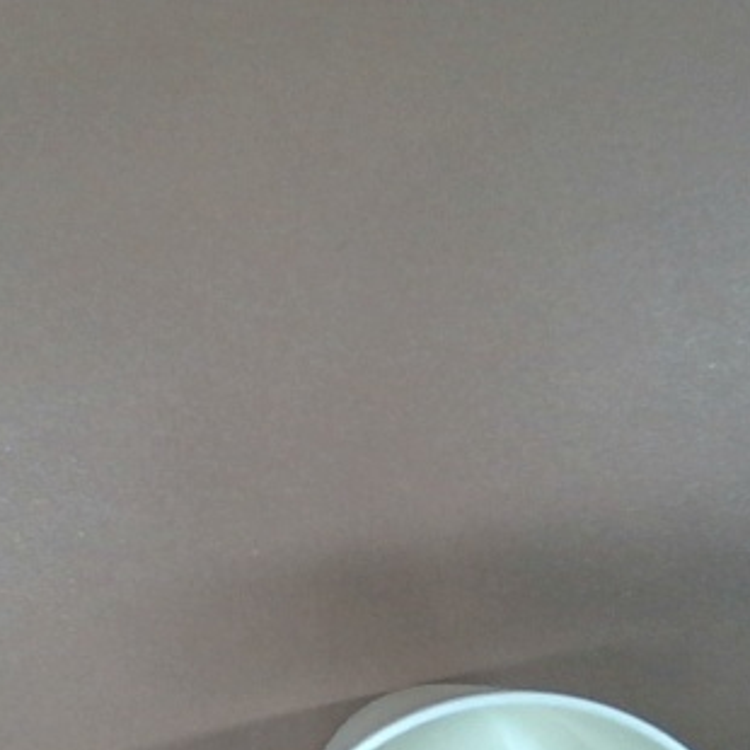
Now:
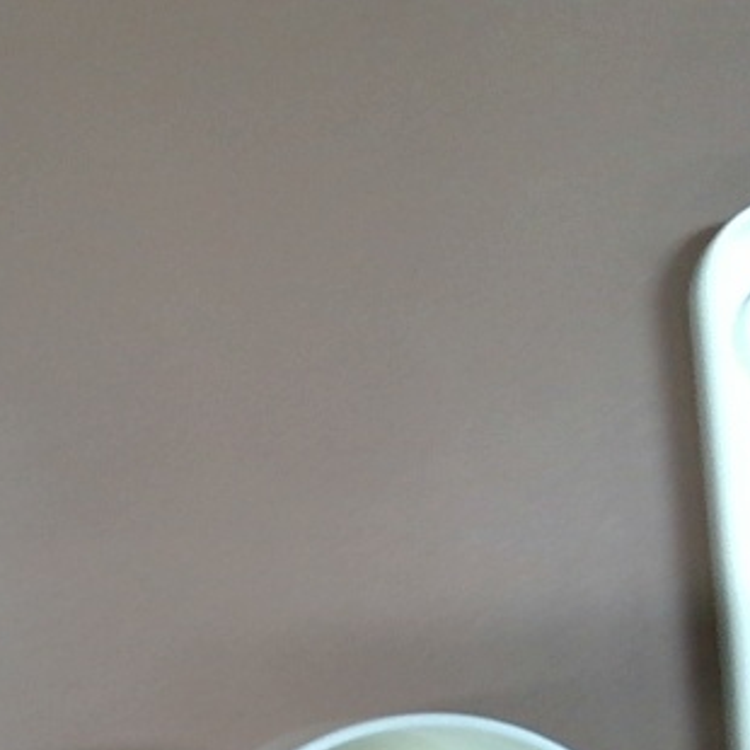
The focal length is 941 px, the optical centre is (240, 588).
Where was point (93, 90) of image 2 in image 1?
out of view
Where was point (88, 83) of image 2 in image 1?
out of view
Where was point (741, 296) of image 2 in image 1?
out of view
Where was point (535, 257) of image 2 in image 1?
out of view
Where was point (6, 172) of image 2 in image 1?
out of view
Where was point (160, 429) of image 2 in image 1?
out of view
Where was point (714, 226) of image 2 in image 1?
out of view
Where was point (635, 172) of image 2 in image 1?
out of view
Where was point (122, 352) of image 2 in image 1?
out of view
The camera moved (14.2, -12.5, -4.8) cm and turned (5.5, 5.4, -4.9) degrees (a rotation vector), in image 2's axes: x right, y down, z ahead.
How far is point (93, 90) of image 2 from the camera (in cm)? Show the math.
Match in image 1: out of view, so can't triangulate
Depth: about 29.6 cm
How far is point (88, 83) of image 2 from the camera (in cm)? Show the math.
Match in image 1: out of view, so can't triangulate
Depth: about 29.6 cm
